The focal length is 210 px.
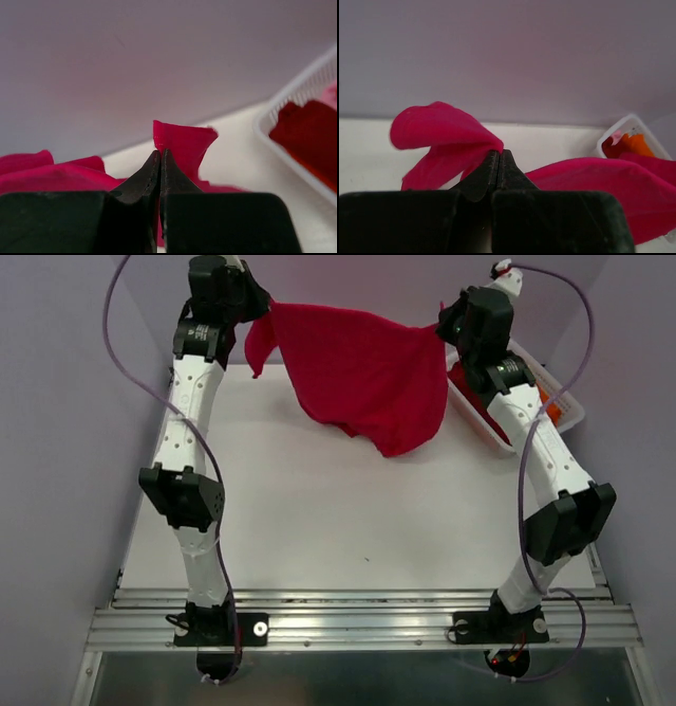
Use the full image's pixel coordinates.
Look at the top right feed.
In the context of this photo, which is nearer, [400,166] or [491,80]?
[491,80]

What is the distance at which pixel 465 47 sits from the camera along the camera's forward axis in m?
0.324

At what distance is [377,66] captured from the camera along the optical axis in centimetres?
33.5

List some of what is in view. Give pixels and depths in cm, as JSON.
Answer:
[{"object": "back wall", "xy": [507, 52], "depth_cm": 34.9}]

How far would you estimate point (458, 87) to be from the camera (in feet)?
1.387

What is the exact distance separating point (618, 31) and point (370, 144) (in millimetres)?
544

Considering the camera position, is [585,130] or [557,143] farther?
[585,130]

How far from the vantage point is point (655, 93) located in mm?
569

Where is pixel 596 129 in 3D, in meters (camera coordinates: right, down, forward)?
(0.327, 0.000, 0.771)

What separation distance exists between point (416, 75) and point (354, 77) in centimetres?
10.2

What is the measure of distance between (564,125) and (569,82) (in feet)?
0.865

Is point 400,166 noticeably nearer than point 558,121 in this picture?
Yes

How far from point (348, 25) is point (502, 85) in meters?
0.263

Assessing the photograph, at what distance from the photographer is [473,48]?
1.077 ft

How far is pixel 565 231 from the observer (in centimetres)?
3.0

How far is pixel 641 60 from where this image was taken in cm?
41.9

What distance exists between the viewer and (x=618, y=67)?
43.1cm

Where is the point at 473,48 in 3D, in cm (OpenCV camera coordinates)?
(-5.8, -12.9, 32.8)
